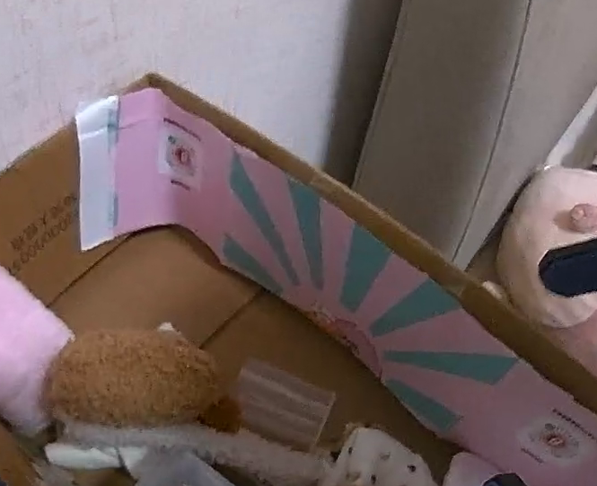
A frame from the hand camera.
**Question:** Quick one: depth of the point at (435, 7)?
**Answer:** roughly 34.6 centimetres

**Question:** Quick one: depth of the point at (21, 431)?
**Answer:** roughly 22.0 centimetres

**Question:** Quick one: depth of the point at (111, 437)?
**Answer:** roughly 21.2 centimetres

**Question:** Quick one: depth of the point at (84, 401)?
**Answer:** roughly 21.1 centimetres

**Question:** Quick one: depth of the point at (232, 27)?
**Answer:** roughly 33.3 centimetres

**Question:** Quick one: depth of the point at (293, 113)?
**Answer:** roughly 43.7 centimetres

